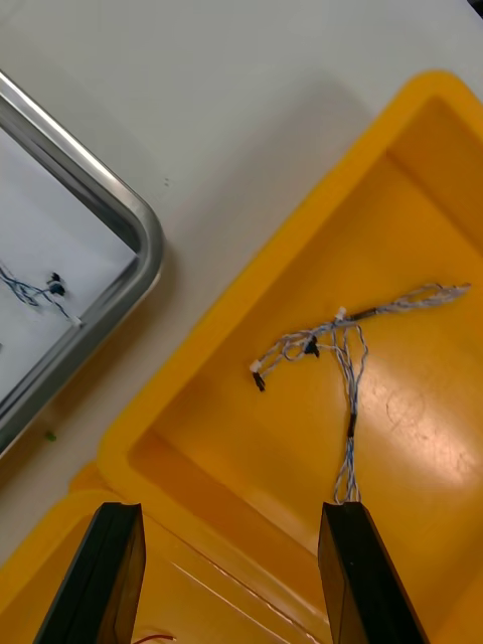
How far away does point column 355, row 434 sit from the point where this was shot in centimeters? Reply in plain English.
Point column 355, row 434 appears at a camera distance of 30.2 cm.
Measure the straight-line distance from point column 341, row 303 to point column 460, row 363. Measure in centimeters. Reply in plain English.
The 3D distance between point column 341, row 303 and point column 460, row 363 comes to 11.2 cm.
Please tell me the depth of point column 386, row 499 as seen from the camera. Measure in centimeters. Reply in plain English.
The camera sees point column 386, row 499 at a depth of 31.0 cm.
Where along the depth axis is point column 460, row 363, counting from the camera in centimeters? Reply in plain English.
The camera depth at point column 460, row 363 is 31.2 cm.
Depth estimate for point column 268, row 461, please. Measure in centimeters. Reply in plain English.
Point column 268, row 461 appears at a camera distance of 29.3 cm.
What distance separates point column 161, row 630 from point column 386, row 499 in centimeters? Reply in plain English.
The distance of point column 161, row 630 from point column 386, row 499 is about 19.5 cm.
